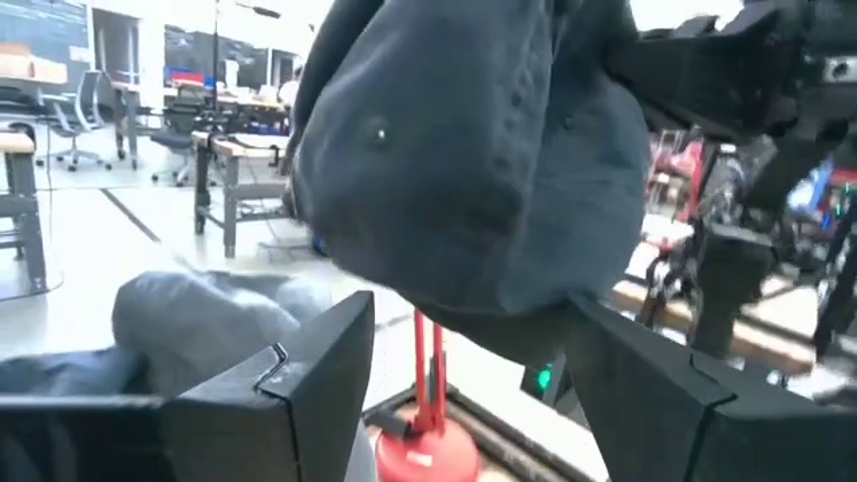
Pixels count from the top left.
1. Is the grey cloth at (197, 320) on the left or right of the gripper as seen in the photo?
Left.
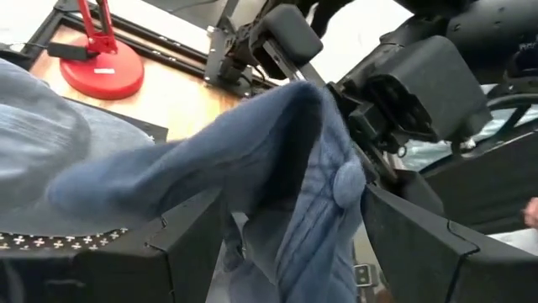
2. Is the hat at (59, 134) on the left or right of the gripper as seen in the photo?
Left.
